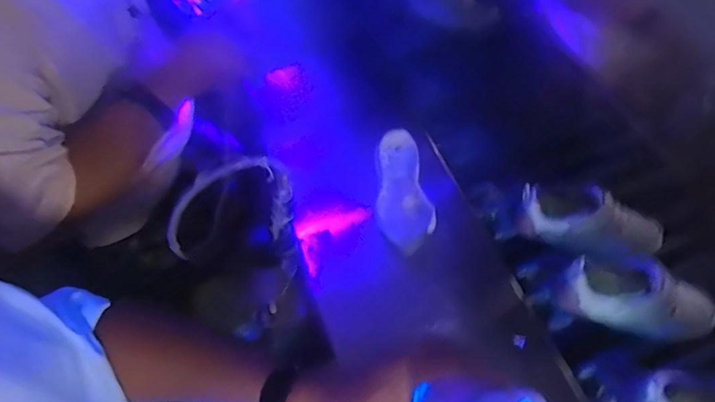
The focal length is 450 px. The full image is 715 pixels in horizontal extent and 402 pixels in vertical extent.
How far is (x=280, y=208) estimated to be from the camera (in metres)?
0.469

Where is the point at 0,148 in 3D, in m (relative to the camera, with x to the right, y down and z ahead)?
(-0.350, -0.052, 0.447)

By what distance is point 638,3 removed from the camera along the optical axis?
0.723 m

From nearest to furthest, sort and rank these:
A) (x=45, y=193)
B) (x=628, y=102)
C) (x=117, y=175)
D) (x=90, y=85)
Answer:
(x=45, y=193) < (x=117, y=175) < (x=90, y=85) < (x=628, y=102)

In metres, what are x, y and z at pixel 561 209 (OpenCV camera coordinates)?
(0.270, 0.011, 0.601)

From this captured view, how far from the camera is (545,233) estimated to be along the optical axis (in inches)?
23.89

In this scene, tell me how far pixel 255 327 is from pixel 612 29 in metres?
0.736

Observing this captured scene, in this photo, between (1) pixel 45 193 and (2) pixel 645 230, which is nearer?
(1) pixel 45 193

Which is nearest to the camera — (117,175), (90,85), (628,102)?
(117,175)

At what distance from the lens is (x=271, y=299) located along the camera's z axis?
0.604 meters

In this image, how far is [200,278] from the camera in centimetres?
59.4

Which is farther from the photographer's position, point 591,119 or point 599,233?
point 591,119

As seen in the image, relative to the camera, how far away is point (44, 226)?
0.492m

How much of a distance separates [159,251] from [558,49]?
0.768 metres

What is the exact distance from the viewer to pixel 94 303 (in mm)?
381

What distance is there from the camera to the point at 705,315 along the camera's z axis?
547mm

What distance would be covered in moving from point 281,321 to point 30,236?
0.990 feet

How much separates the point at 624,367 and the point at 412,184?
1.121 feet

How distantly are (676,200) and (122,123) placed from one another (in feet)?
2.659

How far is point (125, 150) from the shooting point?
0.566 metres

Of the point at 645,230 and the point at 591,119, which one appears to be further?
the point at 591,119

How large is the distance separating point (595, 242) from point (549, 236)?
0.062 m

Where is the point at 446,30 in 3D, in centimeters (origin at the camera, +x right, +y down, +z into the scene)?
(16.8, -32.0, 85.4)
